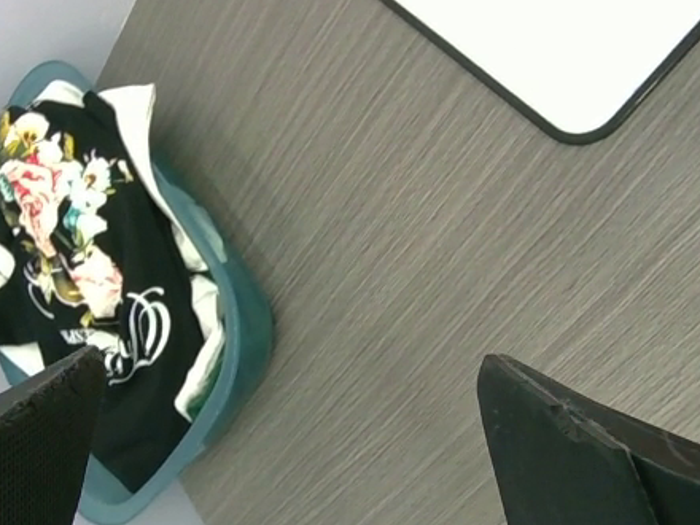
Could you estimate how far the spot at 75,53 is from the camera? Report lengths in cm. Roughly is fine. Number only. 57
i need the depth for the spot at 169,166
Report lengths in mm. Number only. 516
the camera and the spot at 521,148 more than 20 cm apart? Yes
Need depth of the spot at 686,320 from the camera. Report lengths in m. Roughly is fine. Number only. 0.32
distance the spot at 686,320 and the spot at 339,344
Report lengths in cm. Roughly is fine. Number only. 21
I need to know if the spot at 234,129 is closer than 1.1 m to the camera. Yes
